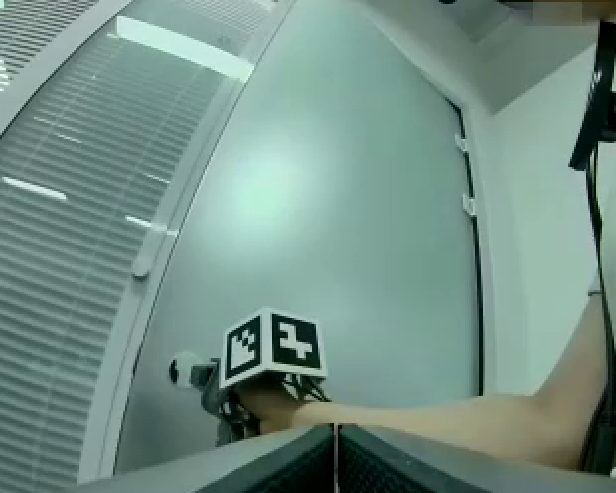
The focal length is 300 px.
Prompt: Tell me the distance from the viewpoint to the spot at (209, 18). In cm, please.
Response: 80.0

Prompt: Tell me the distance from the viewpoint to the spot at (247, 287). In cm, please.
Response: 57.6

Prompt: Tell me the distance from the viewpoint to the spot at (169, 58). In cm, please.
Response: 69.1

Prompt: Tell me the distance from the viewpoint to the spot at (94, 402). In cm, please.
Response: 40.3

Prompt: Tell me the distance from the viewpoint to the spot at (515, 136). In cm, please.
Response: 121.5

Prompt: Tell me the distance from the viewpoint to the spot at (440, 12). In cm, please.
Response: 176.8

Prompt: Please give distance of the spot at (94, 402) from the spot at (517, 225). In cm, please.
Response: 141.3

